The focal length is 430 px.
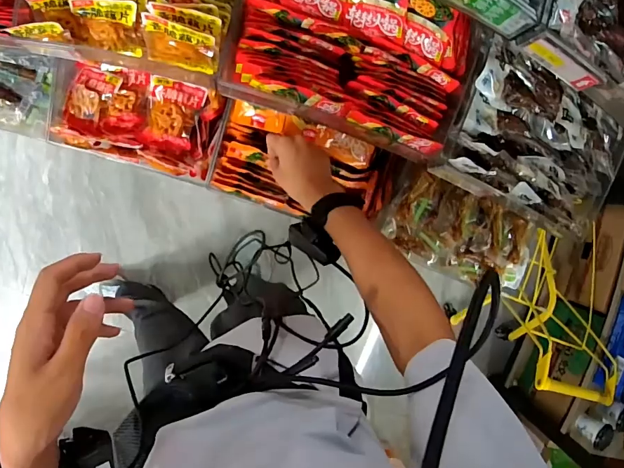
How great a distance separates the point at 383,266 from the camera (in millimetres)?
458

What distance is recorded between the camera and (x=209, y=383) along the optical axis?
1.360 ft

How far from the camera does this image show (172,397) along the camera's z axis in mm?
410

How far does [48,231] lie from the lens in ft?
4.257

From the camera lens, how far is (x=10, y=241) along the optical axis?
1252 millimetres

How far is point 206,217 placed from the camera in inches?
52.97

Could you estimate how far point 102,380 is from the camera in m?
1.620

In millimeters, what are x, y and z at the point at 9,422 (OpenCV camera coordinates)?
(-189, 124, 209)

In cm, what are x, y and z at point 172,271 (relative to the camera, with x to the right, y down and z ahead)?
(-45.1, 12.2, 135.0)

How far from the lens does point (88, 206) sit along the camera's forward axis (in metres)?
1.291

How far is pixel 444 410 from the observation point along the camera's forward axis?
119 mm

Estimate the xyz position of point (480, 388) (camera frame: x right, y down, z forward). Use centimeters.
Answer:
(13.7, 11.0, 30.0)
